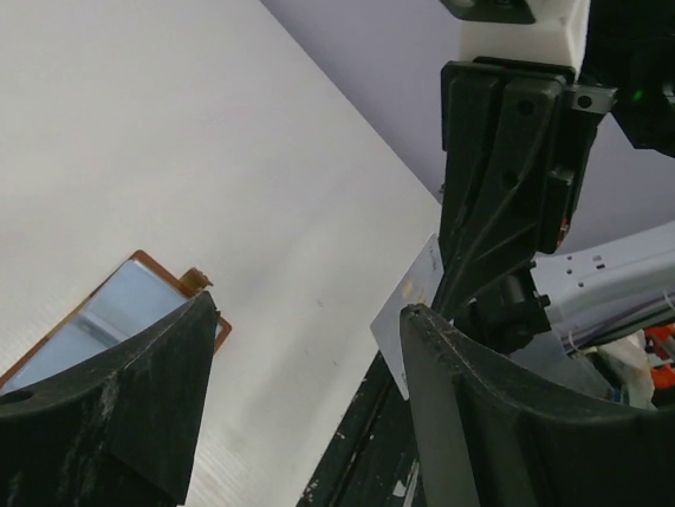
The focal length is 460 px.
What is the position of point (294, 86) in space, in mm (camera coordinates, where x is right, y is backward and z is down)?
(-65, -701, -253)

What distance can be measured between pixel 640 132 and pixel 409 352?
0.802ft

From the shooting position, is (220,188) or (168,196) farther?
(220,188)

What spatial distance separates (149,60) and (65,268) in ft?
0.955

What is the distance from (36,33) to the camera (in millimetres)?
438

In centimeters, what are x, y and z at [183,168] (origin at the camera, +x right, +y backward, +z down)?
(-15.8, -47.3, -8.7)

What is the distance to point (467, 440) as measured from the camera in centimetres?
8.2

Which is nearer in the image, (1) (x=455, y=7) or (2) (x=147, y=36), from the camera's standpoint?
(1) (x=455, y=7)

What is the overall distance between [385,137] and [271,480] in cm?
61.5

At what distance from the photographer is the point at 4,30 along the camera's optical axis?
0.417 meters

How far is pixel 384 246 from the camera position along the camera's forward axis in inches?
25.25

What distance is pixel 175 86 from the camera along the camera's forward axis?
526mm

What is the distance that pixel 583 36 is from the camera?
0.214 metres

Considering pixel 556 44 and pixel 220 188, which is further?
pixel 220 188

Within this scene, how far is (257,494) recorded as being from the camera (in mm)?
354

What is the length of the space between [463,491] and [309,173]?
55.0cm

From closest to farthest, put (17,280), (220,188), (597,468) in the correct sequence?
(597,468) < (17,280) < (220,188)

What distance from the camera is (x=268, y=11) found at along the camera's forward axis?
2.537 feet

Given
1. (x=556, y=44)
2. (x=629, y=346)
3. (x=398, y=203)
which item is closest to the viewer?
(x=556, y=44)

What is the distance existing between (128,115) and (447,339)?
455mm

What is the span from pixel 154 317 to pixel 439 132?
22.97 inches

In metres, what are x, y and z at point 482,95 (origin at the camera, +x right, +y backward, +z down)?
(0.068, -0.218, -0.074)

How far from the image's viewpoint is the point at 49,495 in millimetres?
61
